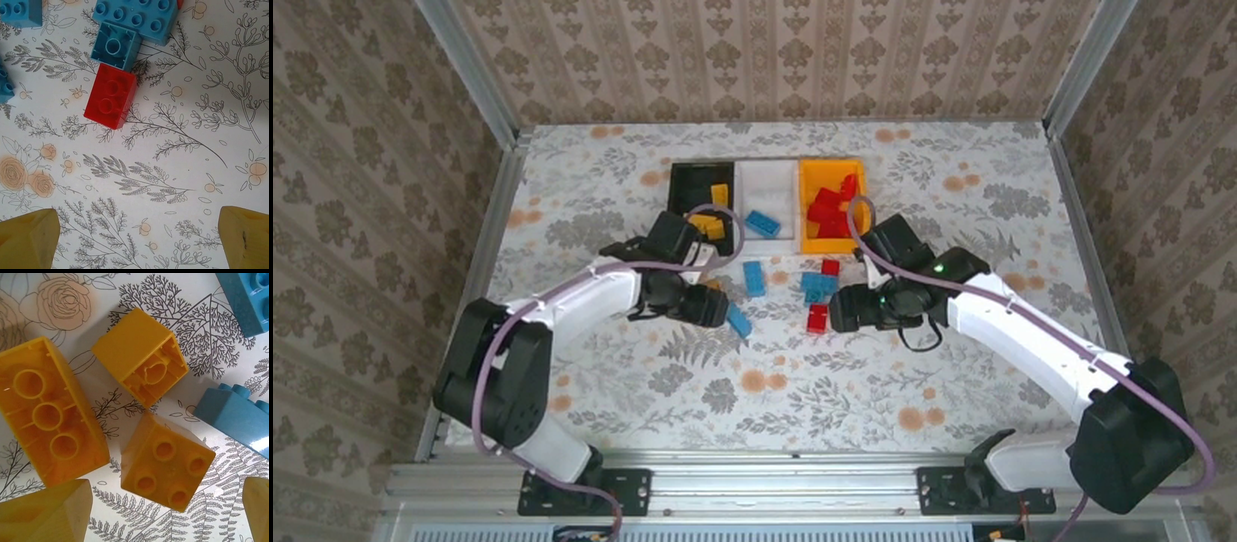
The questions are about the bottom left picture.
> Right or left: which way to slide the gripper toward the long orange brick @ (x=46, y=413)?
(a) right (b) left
b
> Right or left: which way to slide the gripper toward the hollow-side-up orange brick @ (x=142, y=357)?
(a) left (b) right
a
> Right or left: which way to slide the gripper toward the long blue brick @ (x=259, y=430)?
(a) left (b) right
b
